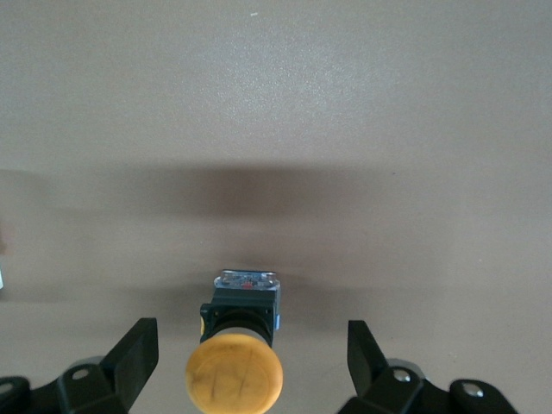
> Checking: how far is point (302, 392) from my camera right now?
0.221 m
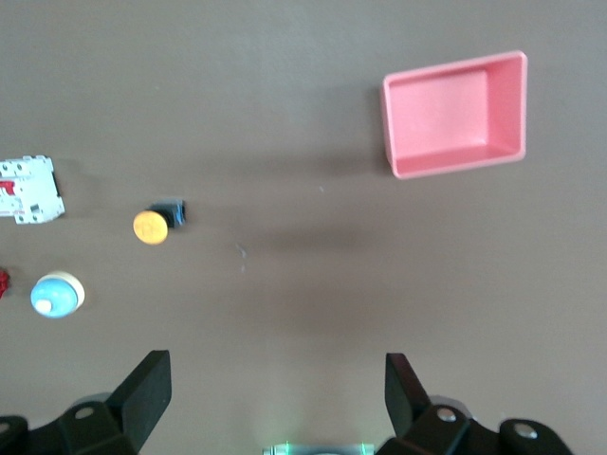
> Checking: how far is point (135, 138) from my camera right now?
0.468 m
